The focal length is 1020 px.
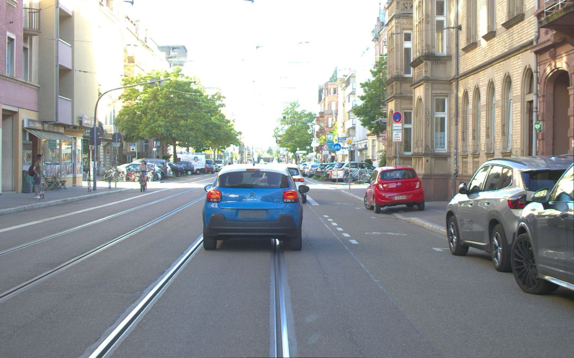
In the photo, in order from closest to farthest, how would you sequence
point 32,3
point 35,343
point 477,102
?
1. point 35,343
2. point 477,102
3. point 32,3

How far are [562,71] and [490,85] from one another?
28.0 feet

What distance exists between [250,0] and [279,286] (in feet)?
48.0

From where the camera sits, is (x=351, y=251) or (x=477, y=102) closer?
(x=351, y=251)

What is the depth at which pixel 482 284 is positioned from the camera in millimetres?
13186

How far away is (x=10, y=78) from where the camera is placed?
41.9 m

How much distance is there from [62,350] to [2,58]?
3476 cm

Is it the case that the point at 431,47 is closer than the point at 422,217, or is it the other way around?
the point at 422,217

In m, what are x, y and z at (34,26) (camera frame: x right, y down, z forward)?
(-11.64, -6.85, 47.55)

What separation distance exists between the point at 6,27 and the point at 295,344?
35288 mm

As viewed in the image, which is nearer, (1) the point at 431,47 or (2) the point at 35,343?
(2) the point at 35,343

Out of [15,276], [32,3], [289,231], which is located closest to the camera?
[15,276]

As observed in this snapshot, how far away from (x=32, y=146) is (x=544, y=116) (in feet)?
86.8

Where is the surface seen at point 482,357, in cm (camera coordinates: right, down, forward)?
(156, 144, 813)

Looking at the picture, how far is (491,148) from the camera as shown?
3326 cm

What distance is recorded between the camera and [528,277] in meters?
12.2

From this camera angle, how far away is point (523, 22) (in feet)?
93.8

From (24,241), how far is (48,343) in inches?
434

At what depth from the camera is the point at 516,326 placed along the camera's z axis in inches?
381

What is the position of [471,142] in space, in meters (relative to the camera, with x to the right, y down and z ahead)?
(6.68, -1.19, 36.80)

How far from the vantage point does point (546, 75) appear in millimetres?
26073

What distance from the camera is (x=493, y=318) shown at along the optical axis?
1017cm

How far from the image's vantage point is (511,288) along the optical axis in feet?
42.0
